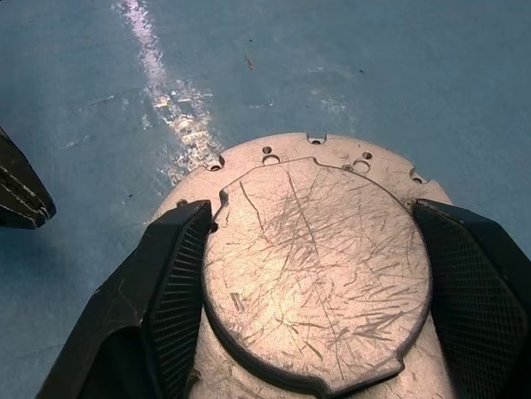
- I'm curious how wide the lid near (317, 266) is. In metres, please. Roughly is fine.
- approx. 0.05 metres
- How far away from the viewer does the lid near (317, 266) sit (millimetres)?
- approx. 88 millimetres
